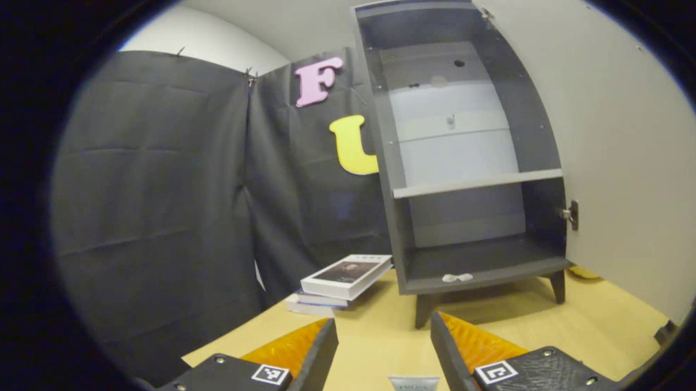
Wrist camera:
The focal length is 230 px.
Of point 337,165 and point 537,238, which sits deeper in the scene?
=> Point 337,165
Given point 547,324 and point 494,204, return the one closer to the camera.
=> Point 547,324
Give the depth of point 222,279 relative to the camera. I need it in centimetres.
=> 84.3 centimetres
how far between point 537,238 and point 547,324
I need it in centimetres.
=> 28.8 centimetres
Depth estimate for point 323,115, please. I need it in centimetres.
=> 107.1 centimetres
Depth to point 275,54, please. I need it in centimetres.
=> 212.8 centimetres
